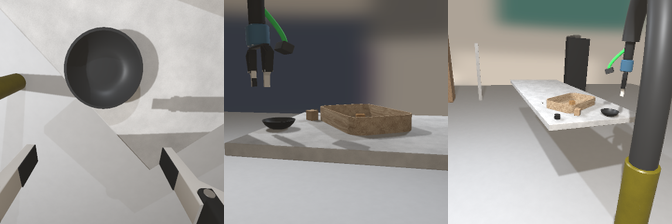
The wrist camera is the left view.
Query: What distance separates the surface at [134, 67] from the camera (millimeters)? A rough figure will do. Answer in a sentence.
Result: The surface at [134, 67] lies at roughly 190 millimetres from the camera.
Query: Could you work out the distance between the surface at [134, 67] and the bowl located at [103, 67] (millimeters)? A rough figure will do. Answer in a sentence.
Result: The segment joining the surface at [134, 67] and the bowl located at [103, 67] has a length of 40 millimetres.
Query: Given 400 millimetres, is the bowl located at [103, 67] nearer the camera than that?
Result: yes
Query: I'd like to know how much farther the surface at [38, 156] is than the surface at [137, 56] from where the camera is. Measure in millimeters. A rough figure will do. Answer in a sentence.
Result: Relative to the surface at [137, 56], the surface at [38, 156] is further back by 800 millimetres.
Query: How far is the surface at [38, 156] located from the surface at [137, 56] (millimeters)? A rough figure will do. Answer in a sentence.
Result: The straight-line distance between the surface at [38, 156] and the surface at [137, 56] is 1018 millimetres.
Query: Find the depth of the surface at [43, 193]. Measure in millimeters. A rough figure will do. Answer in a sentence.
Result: Along the camera's viewing axis, the surface at [43, 193] is 1097 millimetres out.
